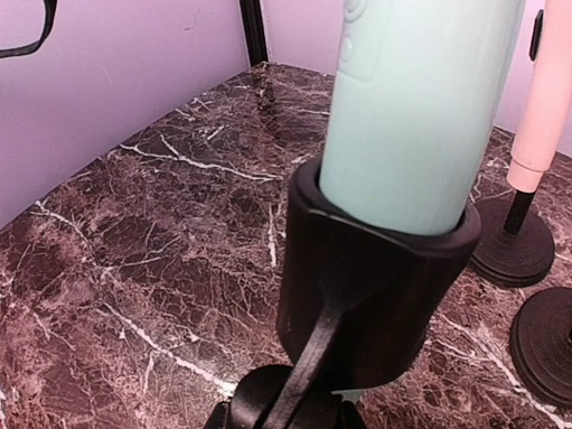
What's the z-distance of the surface at x=41, y=56 from the camera, in centimeters? Roughly 45.0 cm.
Distance, the surface at x=80, y=146 to the surface at x=416, y=213, in centimeters? Close to 61.8 cm.
Which of the surface at x=118, y=300 and the surface at x=163, y=6 is at the front, depth-wise? Looks like the surface at x=118, y=300.
Report the depth value at the surface at x=80, y=146. Give it in centimeters. 55.6 cm from the camera.
Of the surface at x=8, y=160 and the surface at x=416, y=213, which sits deeper in the scene? Looks like the surface at x=8, y=160.
Estimate, in the real 3D scene, the distance from the surface at x=8, y=160 to the surface at x=41, y=56. Give it in centimeters. Around 16.2 cm.
Tell me the distance between the camera and the surface at x=19, y=338. Give it in centimeters. Looks like 31.9 cm.
I'm wondering how far the surface at x=118, y=300 is from the surface at x=19, y=338. Give it in centimeters. About 12.4 cm.
